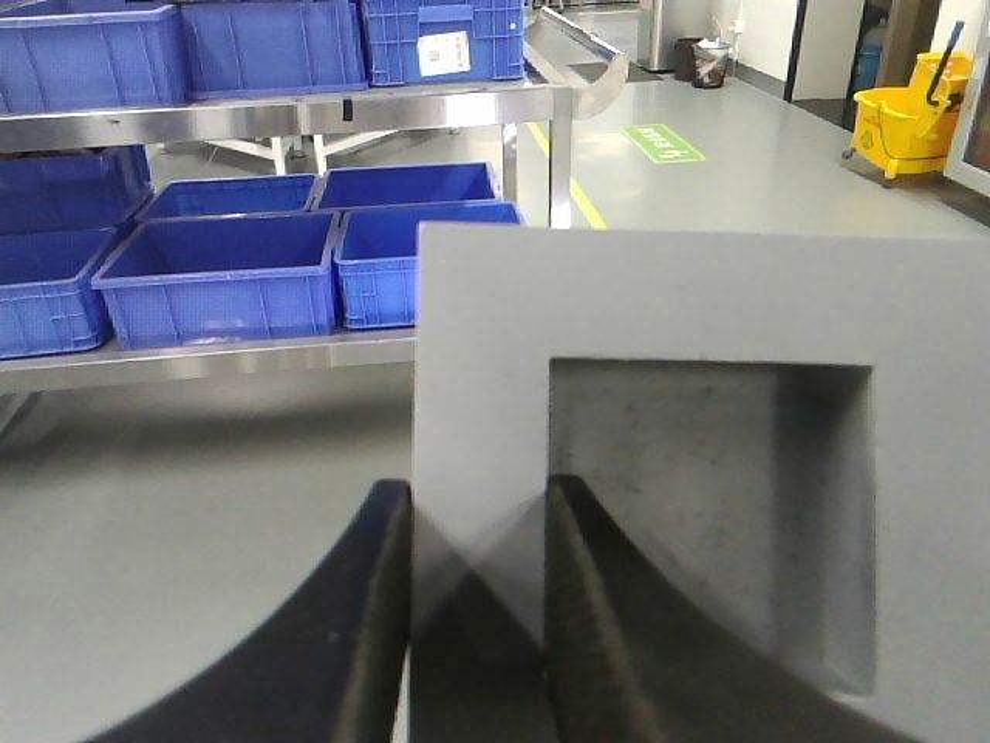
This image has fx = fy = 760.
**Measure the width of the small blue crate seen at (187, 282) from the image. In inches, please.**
Maybe 17.9 in.

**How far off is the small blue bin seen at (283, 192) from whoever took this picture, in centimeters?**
Approximately 206.1 cm.

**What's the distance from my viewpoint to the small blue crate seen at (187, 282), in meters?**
1.515 m or so.

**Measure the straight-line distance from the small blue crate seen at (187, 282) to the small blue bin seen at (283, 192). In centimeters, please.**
Straight line: 61.7 cm.

